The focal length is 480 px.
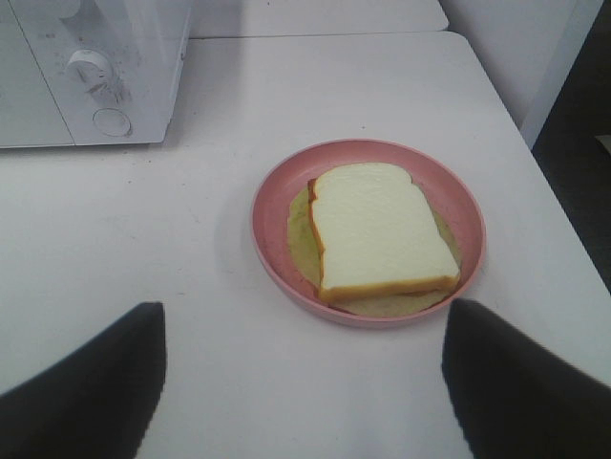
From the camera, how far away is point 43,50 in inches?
16.78

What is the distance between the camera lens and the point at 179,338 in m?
0.375

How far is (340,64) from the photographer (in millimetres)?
644

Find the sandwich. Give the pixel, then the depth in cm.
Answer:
(382, 231), 38.8 cm

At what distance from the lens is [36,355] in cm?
36.9

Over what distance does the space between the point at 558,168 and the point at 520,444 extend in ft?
4.995

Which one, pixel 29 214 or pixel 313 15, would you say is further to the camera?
pixel 313 15

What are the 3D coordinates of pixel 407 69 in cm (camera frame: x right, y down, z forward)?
(13.5, -18.7, 63.5)

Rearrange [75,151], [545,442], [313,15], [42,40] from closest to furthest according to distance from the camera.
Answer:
1. [545,442]
2. [42,40]
3. [75,151]
4. [313,15]

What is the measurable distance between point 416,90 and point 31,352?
0.495 metres

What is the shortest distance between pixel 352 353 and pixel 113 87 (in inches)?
12.93

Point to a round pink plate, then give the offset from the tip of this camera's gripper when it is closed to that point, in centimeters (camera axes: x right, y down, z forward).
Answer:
[276, 207], offset (-2.8, -3.5, 33.2)

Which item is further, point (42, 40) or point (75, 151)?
point (75, 151)

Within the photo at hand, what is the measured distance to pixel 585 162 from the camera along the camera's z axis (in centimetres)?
144.1

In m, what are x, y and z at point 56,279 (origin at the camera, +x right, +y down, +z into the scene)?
(-0.214, 0.060, 0.414)

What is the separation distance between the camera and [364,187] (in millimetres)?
422

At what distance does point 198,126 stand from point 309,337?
0.296m

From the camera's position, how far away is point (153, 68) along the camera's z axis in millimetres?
472

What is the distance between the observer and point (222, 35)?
0.693 metres
